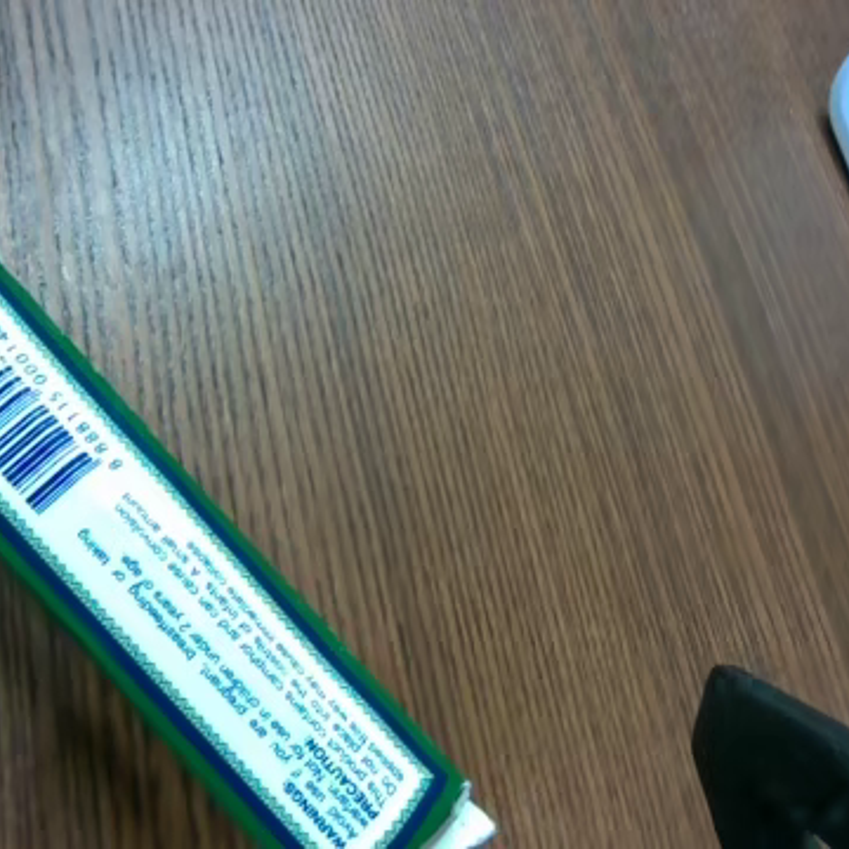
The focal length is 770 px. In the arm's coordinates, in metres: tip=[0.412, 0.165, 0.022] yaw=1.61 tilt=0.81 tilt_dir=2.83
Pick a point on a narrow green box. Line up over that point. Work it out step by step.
Narrow green box: pixel (281, 722)
Spot straight below the gripper: (327, 703)
Gap right in the image ~ -0.006 m
Gap up in the image ~ -0.003 m
Image right, in the arm's axes = (cos(yaw), sin(yaw)) = (cos(1.61), sin(1.61)) = (-0.039, 0.999)
Image up, in the arm's axes = (-sin(yaw), cos(yaw)) = (-0.999, -0.039)
Move = gap right * image right + gap up * image up = -0.006 * (-0.039, 0.999) + (-0.003) * (-0.999, -0.039) = (0.003, -0.006) m
Target = tip + move = (0.412, 0.165) + (0.003, -0.006) = (0.415, 0.159) m
Length of the move = sqrt(0.003**2 + (-0.006)**2) = 0.007 m
Lined up to begin with (within 0.02 m)? 0.007 < 0.02, so yes
